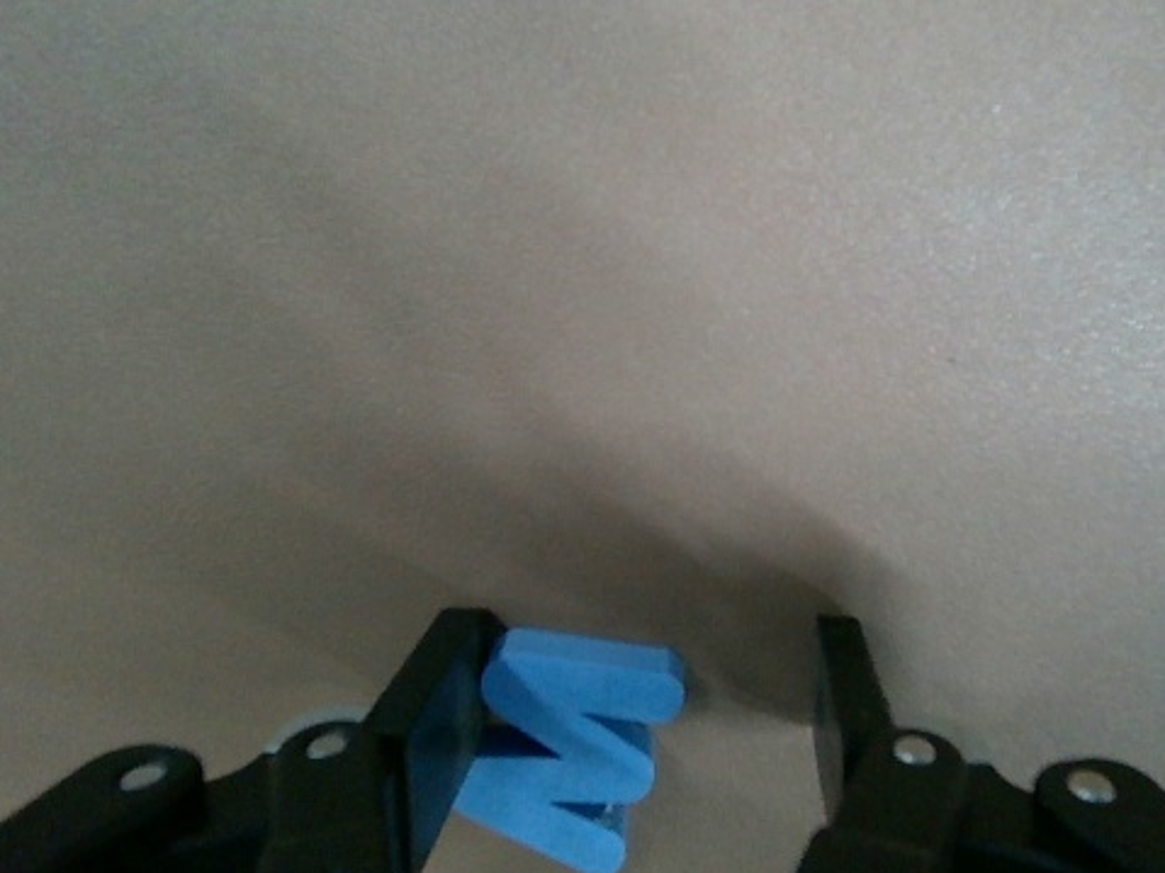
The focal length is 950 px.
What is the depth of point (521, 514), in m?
0.148
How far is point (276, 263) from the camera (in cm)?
14.0
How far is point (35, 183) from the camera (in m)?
0.138
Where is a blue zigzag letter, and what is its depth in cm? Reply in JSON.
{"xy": [553, 779], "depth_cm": 14.7}
